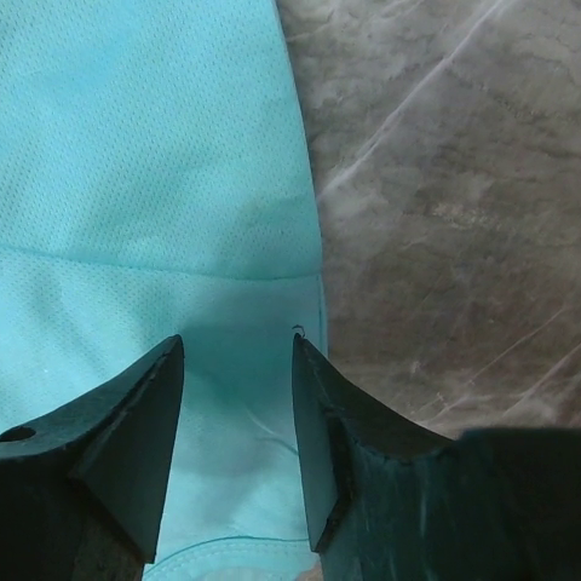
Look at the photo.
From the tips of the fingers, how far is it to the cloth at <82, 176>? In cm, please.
6.7

